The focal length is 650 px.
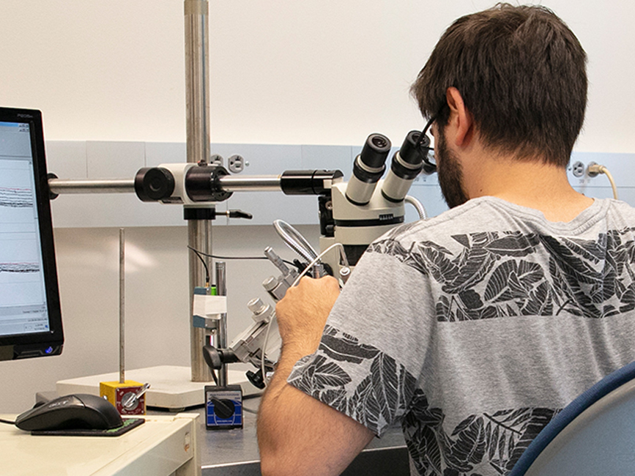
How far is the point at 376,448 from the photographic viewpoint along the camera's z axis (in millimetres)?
1036

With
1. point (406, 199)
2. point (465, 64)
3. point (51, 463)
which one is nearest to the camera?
point (51, 463)

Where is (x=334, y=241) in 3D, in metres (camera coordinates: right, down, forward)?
(0.03, 0.01, 1.23)

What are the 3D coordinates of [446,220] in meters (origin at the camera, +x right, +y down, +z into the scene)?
(0.15, -0.02, 0.77)

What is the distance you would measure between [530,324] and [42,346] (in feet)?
2.32

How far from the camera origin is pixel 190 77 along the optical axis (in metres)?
1.48

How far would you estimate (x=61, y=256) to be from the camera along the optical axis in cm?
181

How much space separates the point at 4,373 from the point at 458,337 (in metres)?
1.49

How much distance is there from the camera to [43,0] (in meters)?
1.77

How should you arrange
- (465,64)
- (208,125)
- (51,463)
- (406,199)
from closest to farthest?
(51,463)
(465,64)
(406,199)
(208,125)

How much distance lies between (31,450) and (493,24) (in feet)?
2.65

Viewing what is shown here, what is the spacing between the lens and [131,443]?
2.47 feet

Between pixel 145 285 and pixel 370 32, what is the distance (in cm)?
105

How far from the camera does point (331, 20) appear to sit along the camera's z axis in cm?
203

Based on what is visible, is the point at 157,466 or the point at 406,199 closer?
the point at 157,466

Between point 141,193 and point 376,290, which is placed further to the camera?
point 141,193

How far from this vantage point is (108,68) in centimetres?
182

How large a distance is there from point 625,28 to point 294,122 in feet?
4.25

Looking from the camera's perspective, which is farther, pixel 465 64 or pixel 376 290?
pixel 465 64

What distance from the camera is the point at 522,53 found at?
0.89 meters

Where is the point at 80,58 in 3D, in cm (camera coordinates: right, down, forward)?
(-65, -50, 180)

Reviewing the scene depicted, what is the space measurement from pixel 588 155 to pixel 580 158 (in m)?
0.04

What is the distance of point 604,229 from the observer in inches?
31.1
